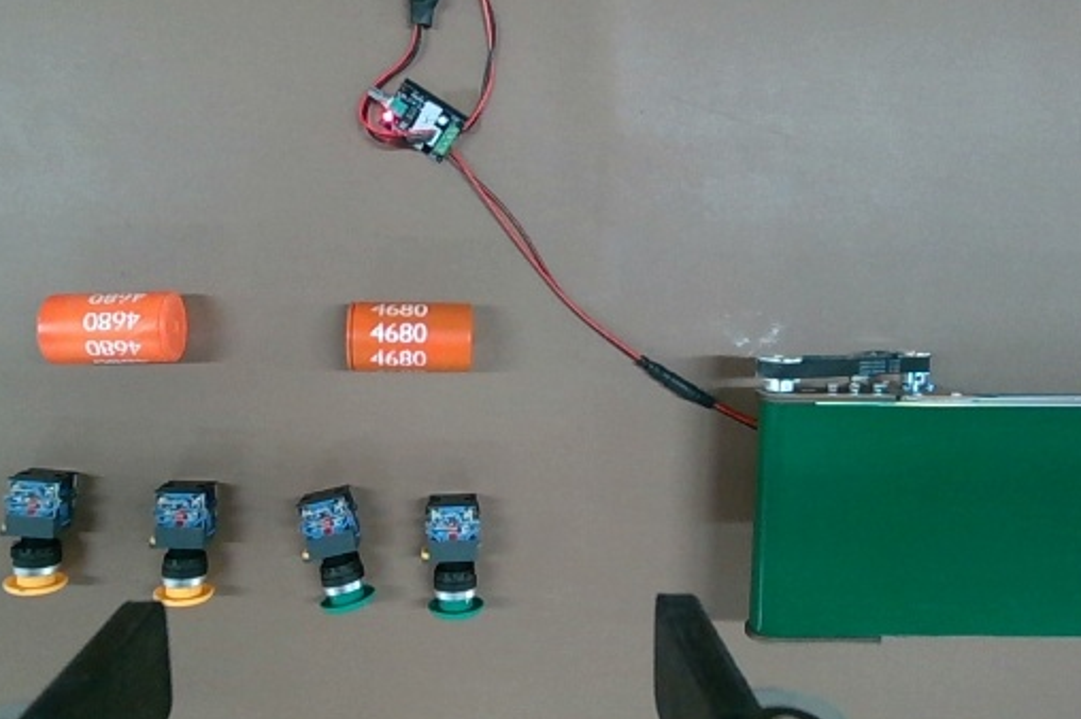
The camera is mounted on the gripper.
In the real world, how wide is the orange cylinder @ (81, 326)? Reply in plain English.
roughly 4.3 centimetres
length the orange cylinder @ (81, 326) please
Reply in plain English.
About 8.9 centimetres, I think.
